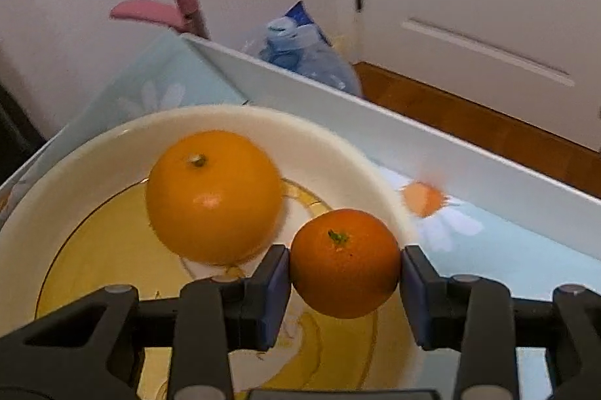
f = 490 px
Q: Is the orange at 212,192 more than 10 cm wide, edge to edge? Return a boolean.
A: false
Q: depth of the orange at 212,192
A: The orange at 212,192 lies at roughly 19.3 cm from the camera.
